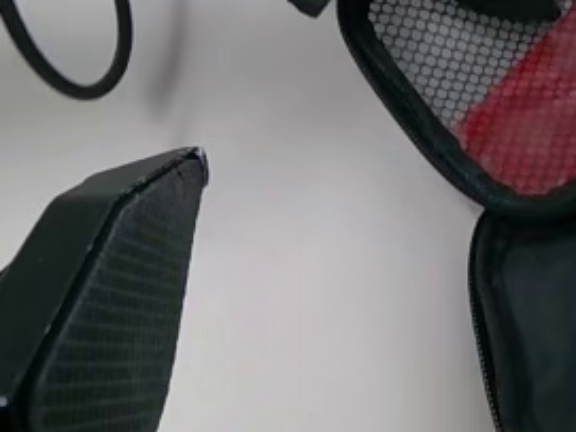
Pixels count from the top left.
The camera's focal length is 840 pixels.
Can you tell how far pixel (292, 316) is from the camera? Answer in mm. No need to be exact.
It's about 256 mm away.
Checking: how far is pixel (236, 101) from my camera right now? Answer in mm. No need to be exact.
Around 301 mm.
Pixel (270, 279) and pixel (534, 128): distance? Answer in mm. No need to be exact.
That's roughly 98 mm.
Find the distance between pixel (317, 256) and the camera. Answer in mm. No need to be exact.
Somewhere near 264 mm.
Along the viewing direction, how far away is pixel (305, 343)? Answer in mm. No need to be exact.
Roughly 251 mm.
how far away is pixel (385, 1) from the camera in this shot
Answer in mm. No need to be exact.
Pixel (385, 1) sits about 275 mm away.
What depth does the camera see pixel (534, 128) at? Answer in mm. No need to be exact.
It's about 268 mm away.
How far is pixel (305, 343) to pixel (236, 101)? Answer in mm. No need to be exact.
Approximately 95 mm.
